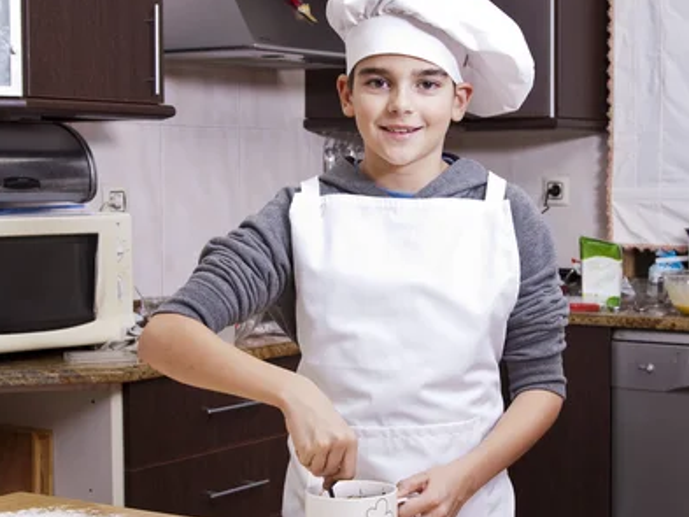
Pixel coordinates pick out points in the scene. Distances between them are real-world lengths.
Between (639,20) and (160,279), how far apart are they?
1496mm

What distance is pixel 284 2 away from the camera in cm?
352

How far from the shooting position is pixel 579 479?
3.46 metres

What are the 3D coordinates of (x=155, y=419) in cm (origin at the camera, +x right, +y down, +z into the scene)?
(-38, 32, 277)

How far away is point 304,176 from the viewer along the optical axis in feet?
13.2

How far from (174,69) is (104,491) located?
1.30 metres

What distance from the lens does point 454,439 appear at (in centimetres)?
179

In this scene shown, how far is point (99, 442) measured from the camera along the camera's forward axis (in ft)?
8.95

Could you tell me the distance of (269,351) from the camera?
3035mm

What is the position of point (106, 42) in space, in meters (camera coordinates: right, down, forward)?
(-0.53, -0.48, 3.07)

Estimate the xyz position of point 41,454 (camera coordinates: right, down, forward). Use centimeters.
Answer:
(-62, 40, 283)

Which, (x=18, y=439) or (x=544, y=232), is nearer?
(x=544, y=232)

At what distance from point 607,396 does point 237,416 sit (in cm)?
98

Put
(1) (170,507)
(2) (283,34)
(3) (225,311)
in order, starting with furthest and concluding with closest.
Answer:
(2) (283,34)
(1) (170,507)
(3) (225,311)

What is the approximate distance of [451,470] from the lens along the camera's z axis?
164cm

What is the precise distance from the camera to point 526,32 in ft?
12.3

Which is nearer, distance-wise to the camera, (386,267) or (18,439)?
(386,267)

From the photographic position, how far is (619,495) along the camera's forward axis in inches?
134

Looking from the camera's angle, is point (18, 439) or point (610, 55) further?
point (610, 55)

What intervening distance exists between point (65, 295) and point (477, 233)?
4.33 ft

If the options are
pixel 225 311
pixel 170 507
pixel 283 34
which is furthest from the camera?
pixel 283 34

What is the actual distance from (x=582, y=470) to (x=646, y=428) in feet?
0.71

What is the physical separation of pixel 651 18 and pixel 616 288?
790 mm
